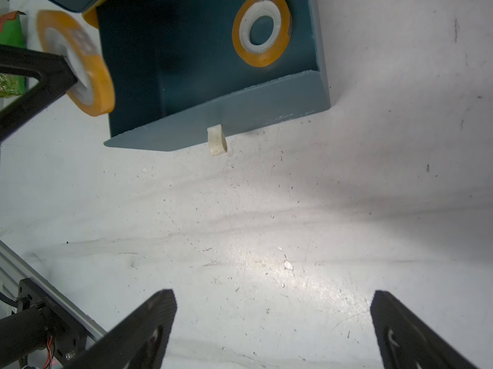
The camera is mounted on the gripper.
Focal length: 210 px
Before grasping the orange-yellow tape roll at [259, 55], what lateral and vertical alignment move is needed, in centimetres? Answer in a sentence.
=> Depth aside, aligning with the orange-yellow tape roll at [259, 55] needs a move of 1.5 centimetres left and 10.1 centimetres up.
From this vantage point, how far off is the orange-yellow tape roll at [259, 55], in centimetres? Answer in a sentence.
=> The orange-yellow tape roll at [259, 55] is at a depth of 18.0 centimetres.
